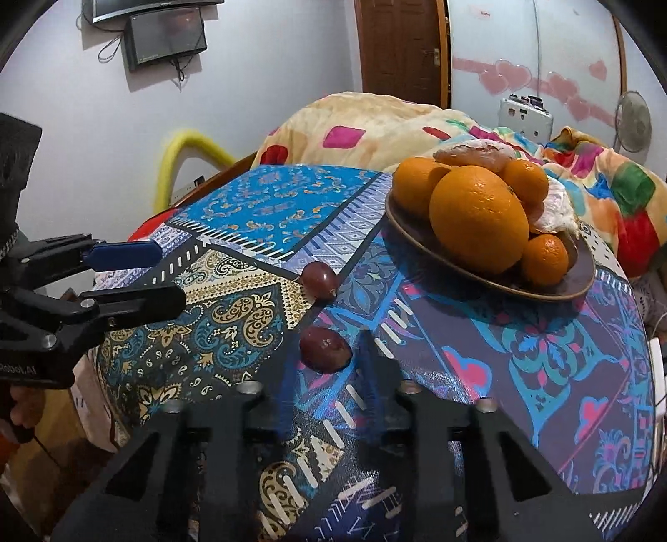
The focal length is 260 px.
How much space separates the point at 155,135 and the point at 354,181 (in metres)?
1.123

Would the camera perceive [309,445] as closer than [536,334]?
Yes

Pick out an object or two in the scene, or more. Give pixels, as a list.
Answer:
- brown plate (583, 277)

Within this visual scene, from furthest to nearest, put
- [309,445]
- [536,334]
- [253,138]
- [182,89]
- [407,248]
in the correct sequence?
[253,138] → [182,89] → [407,248] → [536,334] → [309,445]

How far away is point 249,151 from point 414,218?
1.527 meters

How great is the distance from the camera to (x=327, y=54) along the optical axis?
1.658 m

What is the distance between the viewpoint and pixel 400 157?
45.9 centimetres

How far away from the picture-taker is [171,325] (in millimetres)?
146

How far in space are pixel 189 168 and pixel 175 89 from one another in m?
0.433

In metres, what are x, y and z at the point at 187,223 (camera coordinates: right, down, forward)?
(-0.153, -0.059, 0.253)

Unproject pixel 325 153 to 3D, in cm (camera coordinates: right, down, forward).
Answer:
(0.0, -27.7, 53.5)

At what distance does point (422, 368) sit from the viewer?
0.113 metres

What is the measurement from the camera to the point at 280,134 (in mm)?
645

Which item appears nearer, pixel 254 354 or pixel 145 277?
pixel 254 354

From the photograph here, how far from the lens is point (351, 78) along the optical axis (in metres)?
2.111

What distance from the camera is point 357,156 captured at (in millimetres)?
488

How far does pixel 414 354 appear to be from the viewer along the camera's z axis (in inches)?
4.71

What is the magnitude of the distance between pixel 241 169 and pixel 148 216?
0.663 metres
